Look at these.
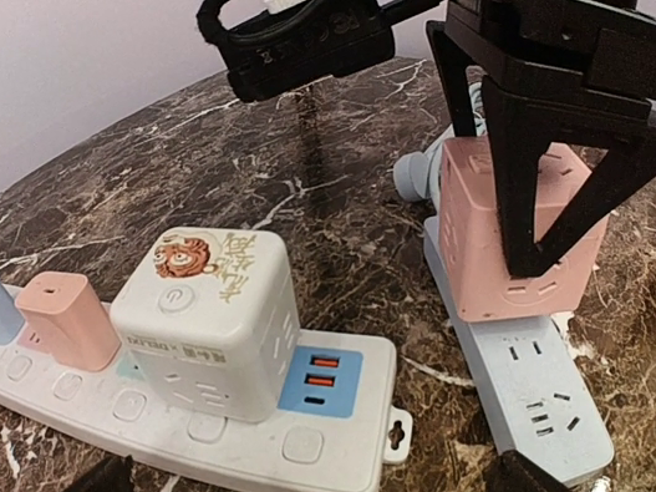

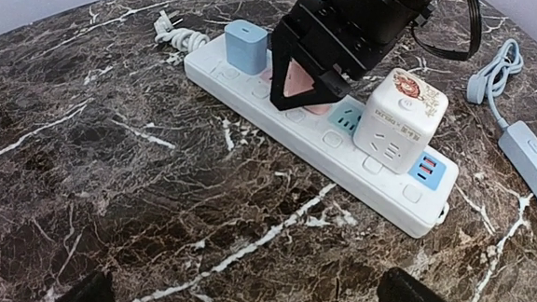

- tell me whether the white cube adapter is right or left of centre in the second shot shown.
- right
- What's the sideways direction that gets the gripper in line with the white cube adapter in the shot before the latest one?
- left
